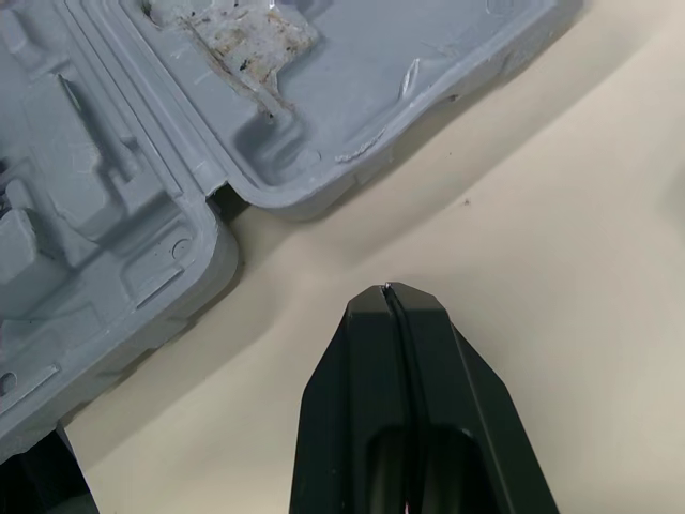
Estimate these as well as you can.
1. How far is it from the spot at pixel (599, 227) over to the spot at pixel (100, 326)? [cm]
~14.4 cm
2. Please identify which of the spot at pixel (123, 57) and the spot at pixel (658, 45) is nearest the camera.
the spot at pixel (658, 45)
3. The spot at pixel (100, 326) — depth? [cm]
~12.7 cm
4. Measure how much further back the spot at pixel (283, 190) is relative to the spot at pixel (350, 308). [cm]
~2.8 cm
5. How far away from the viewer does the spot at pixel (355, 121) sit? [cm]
~12.1 cm
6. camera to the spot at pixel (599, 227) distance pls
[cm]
~10.8 cm
